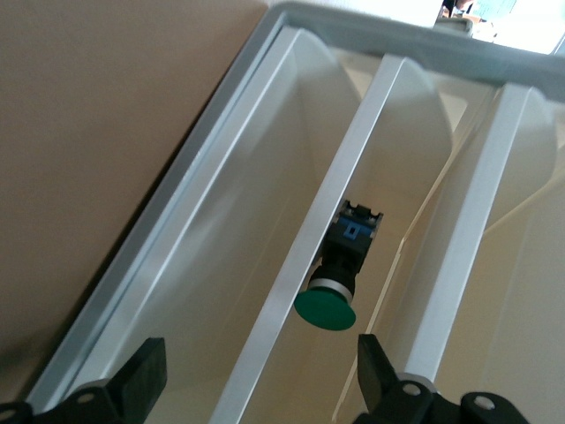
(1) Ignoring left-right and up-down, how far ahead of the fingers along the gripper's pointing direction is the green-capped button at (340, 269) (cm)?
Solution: about 5.7 cm
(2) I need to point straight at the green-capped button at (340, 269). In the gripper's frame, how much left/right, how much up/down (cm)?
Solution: 4.5 cm right, then 2.3 cm up
